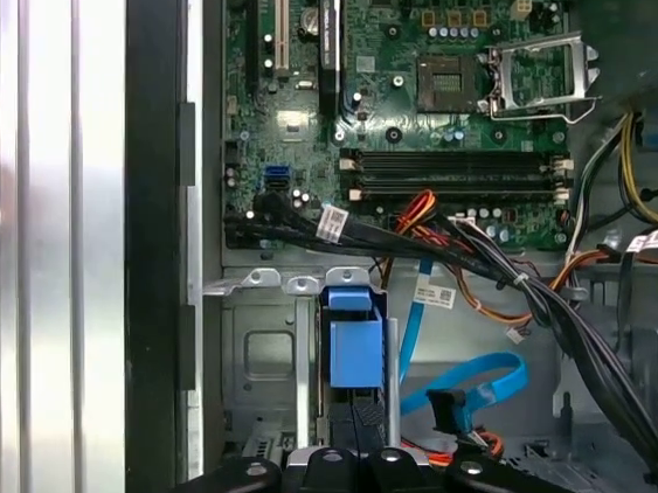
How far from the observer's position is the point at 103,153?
1.120 feet

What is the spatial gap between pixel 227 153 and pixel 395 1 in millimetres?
163

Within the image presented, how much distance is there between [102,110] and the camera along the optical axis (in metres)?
0.342

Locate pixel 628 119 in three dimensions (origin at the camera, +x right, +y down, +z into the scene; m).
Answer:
(0.207, -0.088, 0.320)

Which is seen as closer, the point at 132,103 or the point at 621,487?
the point at 132,103

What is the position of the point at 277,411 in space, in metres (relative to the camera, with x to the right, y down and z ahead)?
(-0.037, 0.120, 0.335)

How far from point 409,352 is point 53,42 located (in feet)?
1.113

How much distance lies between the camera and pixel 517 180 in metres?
0.321

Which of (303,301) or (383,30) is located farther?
(383,30)

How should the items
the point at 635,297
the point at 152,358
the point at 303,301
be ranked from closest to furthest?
the point at 152,358 → the point at 303,301 → the point at 635,297

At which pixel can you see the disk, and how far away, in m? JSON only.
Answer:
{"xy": [355, 353], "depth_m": 0.185}

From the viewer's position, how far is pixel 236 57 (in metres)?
0.326

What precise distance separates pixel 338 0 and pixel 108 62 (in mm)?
189

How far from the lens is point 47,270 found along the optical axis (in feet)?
1.110

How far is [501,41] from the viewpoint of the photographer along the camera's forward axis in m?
0.331

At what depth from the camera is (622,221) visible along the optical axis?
338 millimetres

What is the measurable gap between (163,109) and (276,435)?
0.803 ft

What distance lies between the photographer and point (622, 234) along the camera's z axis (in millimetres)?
337
